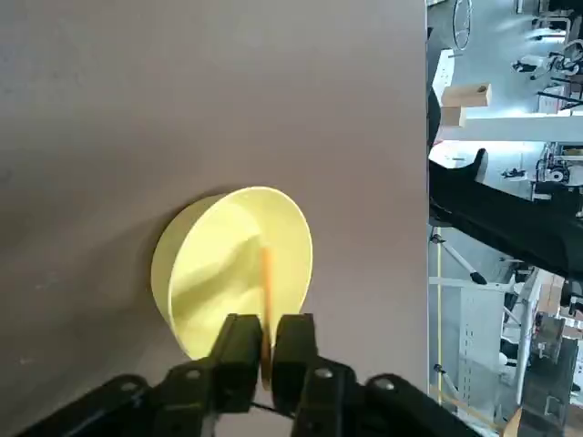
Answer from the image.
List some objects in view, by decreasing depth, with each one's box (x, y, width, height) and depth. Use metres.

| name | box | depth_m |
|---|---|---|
| cardboard box | [537, 274, 28, 43] | 2.112 |
| wooden block | [441, 83, 51, 24] | 1.901 |
| wooden block | [441, 107, 25, 20] | 1.782 |
| yellow bowl | [151, 187, 161, 173] | 0.252 |

